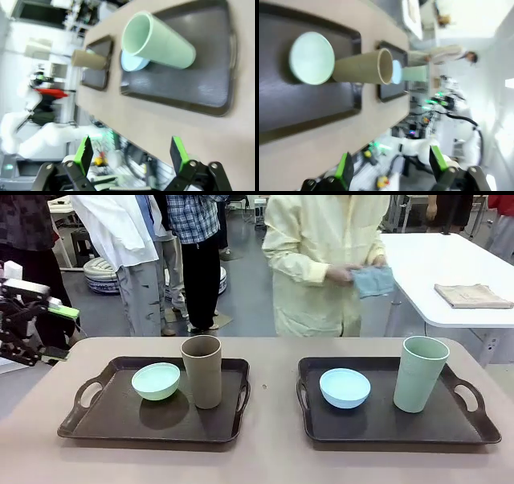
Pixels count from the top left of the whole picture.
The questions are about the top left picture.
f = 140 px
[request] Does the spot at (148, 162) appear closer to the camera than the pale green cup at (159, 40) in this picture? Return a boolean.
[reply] False
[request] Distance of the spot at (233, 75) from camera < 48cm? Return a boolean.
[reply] True
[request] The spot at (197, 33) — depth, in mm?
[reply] 307mm
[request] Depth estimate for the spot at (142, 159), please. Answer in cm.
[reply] 64.2cm
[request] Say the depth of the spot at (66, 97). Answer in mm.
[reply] 4131mm
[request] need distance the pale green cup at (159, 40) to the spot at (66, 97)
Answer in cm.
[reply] 437.4cm
